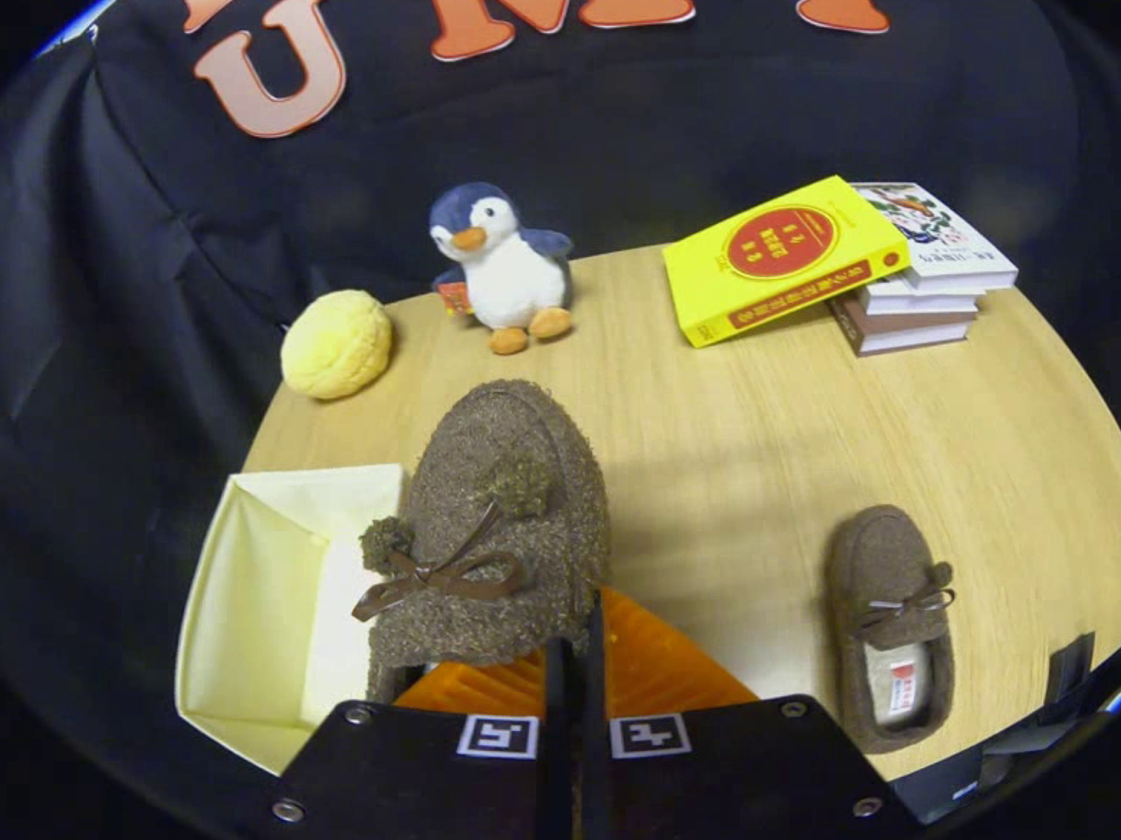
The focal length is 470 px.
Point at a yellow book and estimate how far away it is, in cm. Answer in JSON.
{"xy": [811, 243], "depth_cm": 44.1}
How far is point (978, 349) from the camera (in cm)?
40.0
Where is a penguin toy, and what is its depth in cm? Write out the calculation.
Location: (510, 269)
Edges: (454, 268), (568, 268)
Apparent size = 568 − 454 = 114 px
Real size ≈ 13.7 cm
Depth = focal length × real size ÷ apparent size = 470 × 13.7 ÷ 114 = 56.5 cm
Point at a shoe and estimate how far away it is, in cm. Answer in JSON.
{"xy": [887, 585], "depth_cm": 23.9}
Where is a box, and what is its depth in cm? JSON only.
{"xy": [275, 638], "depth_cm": 31.1}
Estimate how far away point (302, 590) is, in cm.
36.6
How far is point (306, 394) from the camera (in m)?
0.57
